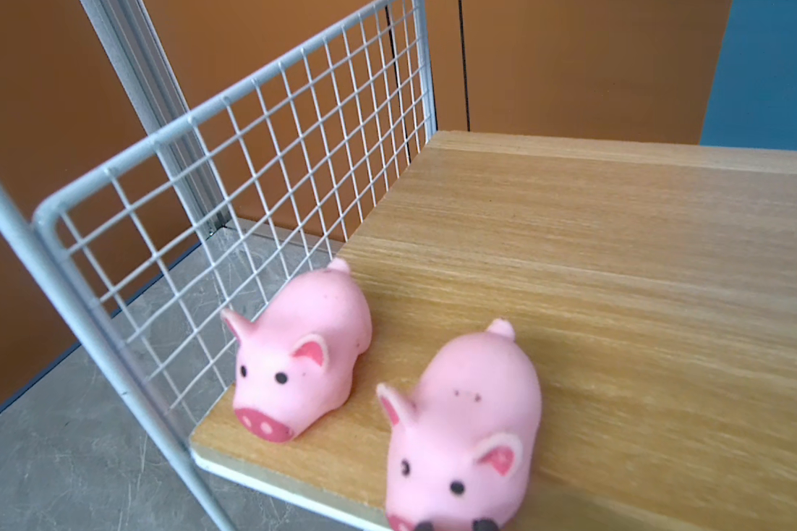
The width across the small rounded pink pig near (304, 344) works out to 1.5 in.
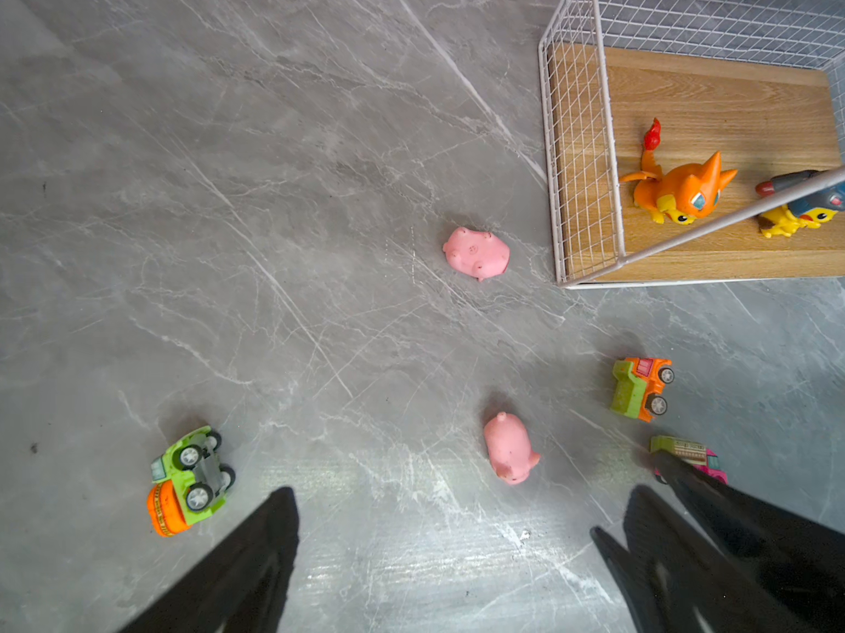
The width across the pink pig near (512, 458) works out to 1.2 in.
